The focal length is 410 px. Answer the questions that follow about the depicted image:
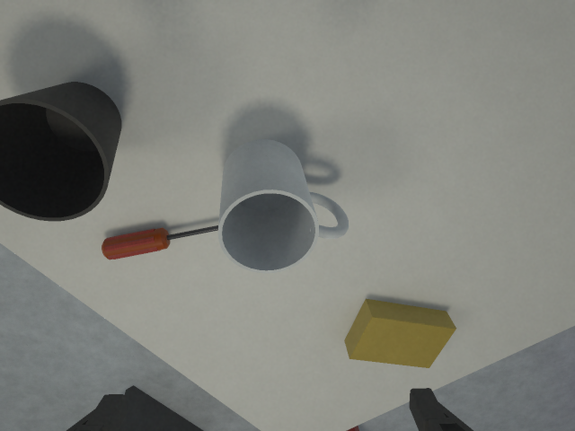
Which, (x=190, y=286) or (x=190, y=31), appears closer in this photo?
(x=190, y=31)

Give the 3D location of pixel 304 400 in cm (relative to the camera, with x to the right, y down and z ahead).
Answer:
(2.4, 27.1, 59.9)

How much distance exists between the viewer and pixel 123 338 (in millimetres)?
1422

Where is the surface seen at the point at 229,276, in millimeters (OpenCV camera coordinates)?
(-65, 68, 462)

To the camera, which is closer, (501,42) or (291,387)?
(501,42)

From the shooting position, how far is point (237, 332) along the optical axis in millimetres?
511

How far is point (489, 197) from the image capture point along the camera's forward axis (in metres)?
0.440

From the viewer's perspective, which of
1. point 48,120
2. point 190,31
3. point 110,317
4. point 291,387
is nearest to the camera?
point 190,31

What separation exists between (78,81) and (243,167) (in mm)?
153

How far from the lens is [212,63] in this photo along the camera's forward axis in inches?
13.41

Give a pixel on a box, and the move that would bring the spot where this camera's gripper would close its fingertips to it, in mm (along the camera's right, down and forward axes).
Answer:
(398, 334), offset (142, 74, 341)

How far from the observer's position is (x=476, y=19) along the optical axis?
0.343 meters

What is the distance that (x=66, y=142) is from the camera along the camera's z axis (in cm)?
36.0

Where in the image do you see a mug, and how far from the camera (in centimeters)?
(270, 217), 40.4 centimeters

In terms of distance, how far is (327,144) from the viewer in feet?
1.276

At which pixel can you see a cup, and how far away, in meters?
(57, 151), 0.349 meters

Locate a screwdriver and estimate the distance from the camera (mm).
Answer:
(144,241), 401 mm

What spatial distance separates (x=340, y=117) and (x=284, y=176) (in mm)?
96

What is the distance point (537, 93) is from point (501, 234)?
0.529 feet

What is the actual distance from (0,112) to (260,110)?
0.632 ft

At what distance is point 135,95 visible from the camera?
34.8 centimetres
